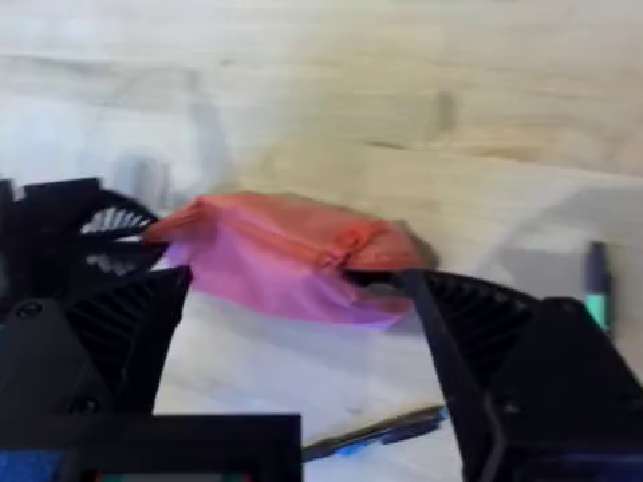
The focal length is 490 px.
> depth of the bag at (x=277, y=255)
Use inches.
It's roughly 13.1 inches from the lens.
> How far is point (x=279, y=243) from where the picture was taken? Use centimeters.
That's 33.0 centimeters.
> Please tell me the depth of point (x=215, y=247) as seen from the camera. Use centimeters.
37.8 centimeters from the camera.
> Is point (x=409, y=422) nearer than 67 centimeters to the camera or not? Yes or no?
Yes
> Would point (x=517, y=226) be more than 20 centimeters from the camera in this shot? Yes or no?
Yes
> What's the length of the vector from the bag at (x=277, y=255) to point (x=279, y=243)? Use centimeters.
It's about 0.9 centimeters.
